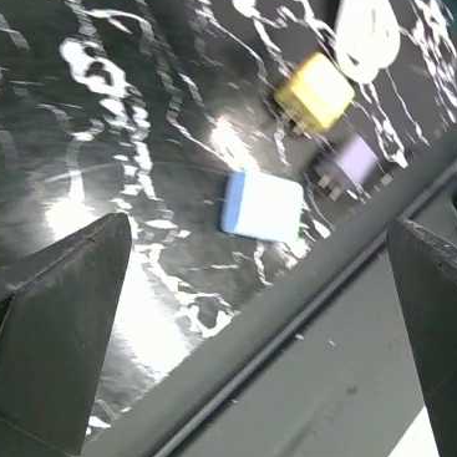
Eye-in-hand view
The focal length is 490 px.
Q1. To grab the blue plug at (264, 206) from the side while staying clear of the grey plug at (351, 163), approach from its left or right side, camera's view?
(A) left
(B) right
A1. A

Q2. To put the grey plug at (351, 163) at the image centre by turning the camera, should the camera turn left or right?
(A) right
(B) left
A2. A

